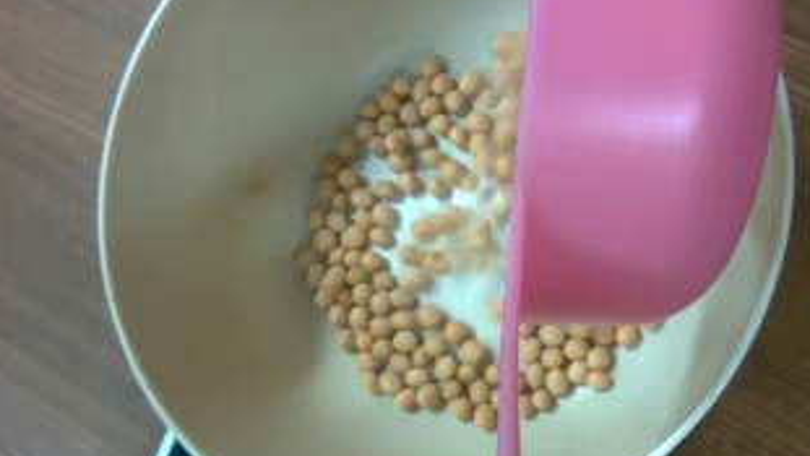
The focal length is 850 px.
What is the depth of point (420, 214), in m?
0.259
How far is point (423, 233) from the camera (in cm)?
25.7
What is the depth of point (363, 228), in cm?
26.3
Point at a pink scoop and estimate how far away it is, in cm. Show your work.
Location: (655, 6)
Opposite edges: (522, 115), (766, 140)
Apparent size = √((766 − 522)² + (140 − 115)²) = 245 px
Real size ≈ 3.2 cm
Depth = focal length × real size / apparent size = 850 × 3.2 / 245 = 11.1 cm
